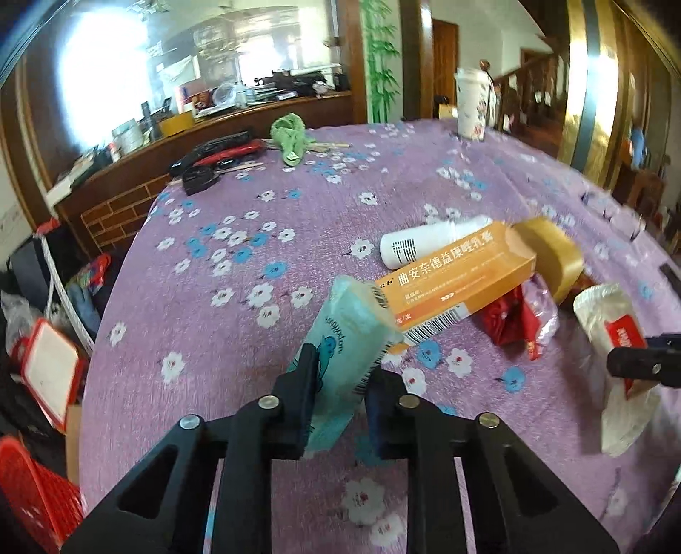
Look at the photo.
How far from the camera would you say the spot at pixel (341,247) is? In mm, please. 242 mm
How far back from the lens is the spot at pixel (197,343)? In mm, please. 176 mm
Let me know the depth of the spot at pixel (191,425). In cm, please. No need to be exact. 6 cm
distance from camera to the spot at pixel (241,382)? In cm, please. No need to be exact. 15 cm
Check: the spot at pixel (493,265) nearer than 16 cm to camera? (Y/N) Y
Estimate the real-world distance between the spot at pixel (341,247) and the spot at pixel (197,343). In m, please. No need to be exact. 0.15 m
